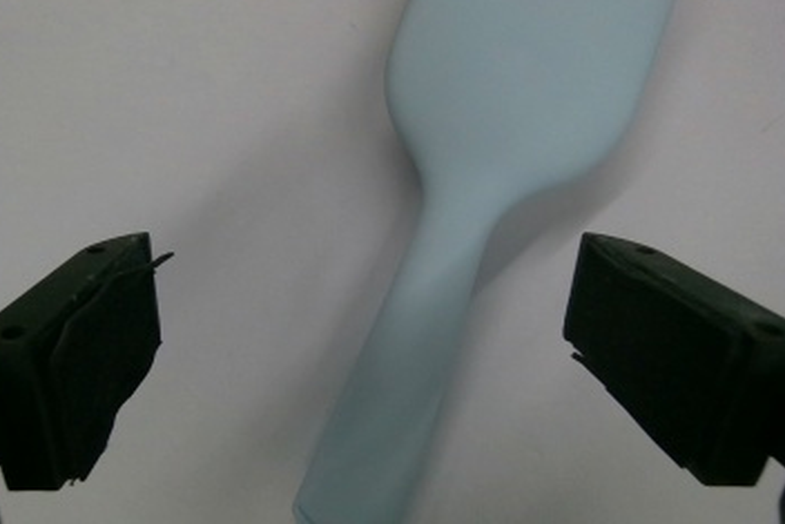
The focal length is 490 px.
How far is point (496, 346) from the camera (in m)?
0.16
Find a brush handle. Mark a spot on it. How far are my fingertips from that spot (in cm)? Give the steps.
Where the fingertips would meet: pixel (375, 265), depth: about 11.2 cm
Brush handle: pixel (357, 489), depth: about 12.7 cm
Forward = object depth - fingertip depth = 12.7 - 11.2 = 1.5 cm
Right of the fingertips: about -0.3 cm
Down from the fingertips: about 5.9 cm
Straight-line distance = sqrt(forward^2 + right^2 + down^2) = sqrt(1.5^2 + (-0.3)^2 + 5.9^2) = 6.1 cm
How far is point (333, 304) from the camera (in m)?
0.17
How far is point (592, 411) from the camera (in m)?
0.15
